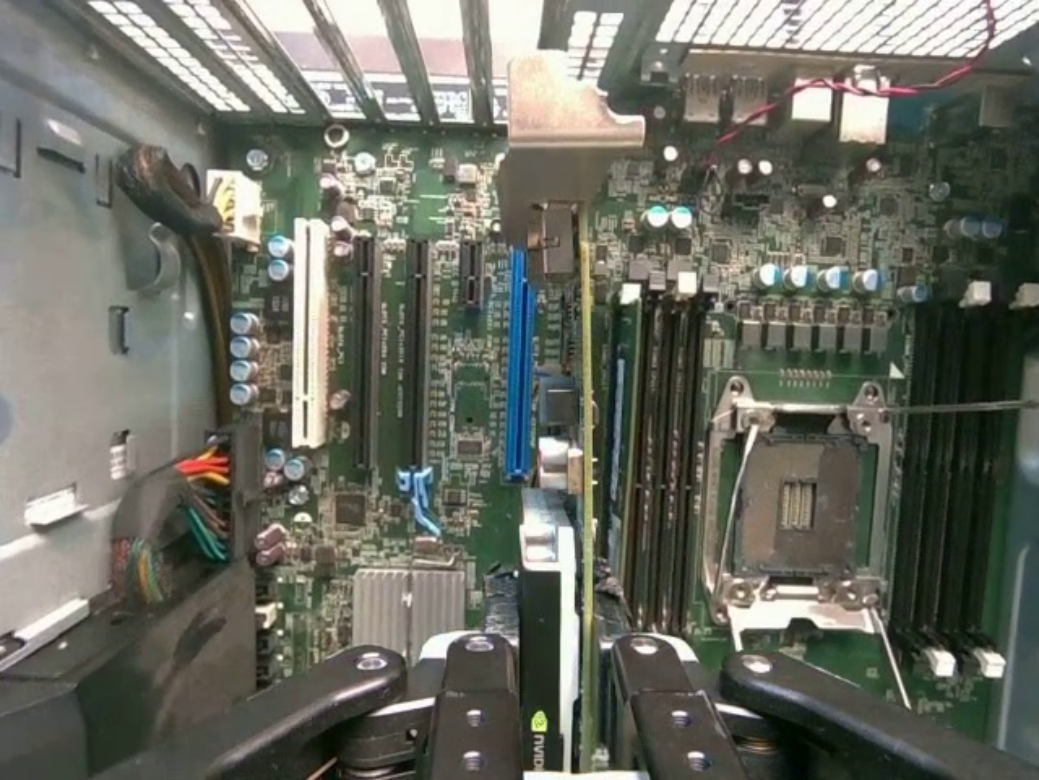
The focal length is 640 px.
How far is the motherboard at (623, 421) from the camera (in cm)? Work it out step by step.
Real size: about 30.8 cm
Endpoints: (263, 421), (1015, 421)
Apparent size = 1015 - 263 = 752 px
Depth = focal length * real size / apparent size = 640 * 30.8 / 752 = 26.2 cm
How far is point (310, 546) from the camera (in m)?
0.260
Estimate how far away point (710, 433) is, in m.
0.258
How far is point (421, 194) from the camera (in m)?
0.251
